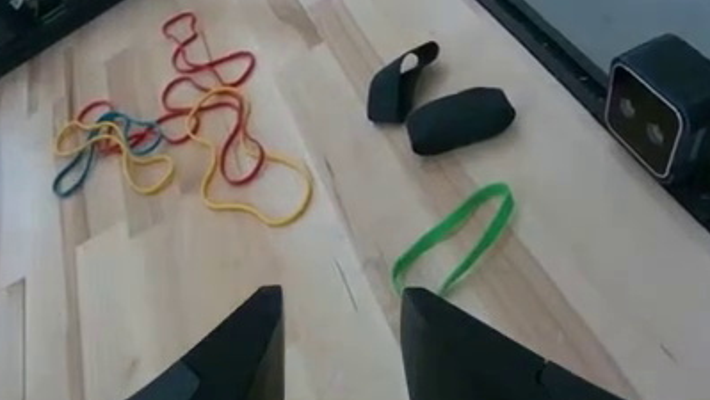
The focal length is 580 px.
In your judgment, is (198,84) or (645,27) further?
(645,27)

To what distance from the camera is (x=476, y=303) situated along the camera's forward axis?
0.903 ft

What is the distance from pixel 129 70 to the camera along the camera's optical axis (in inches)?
18.90

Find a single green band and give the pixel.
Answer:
[456,235]

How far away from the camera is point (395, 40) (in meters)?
0.391

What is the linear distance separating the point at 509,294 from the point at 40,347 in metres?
0.285

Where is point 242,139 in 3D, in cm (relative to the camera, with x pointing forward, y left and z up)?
(38.6, 7.7, 4.1)

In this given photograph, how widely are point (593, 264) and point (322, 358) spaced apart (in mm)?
132

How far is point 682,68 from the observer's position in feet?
0.808

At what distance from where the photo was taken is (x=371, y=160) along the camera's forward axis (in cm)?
34.1

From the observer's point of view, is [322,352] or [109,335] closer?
[322,352]

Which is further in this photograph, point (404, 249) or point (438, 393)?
point (404, 249)

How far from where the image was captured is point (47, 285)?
1.225 feet

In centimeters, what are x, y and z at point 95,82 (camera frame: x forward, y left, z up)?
(48.9, 23.0, 10.4)

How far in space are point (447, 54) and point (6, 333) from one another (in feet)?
1.122

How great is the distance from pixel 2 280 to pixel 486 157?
34.3 centimetres

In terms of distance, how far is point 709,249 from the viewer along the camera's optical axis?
257 mm

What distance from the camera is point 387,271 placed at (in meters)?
0.299
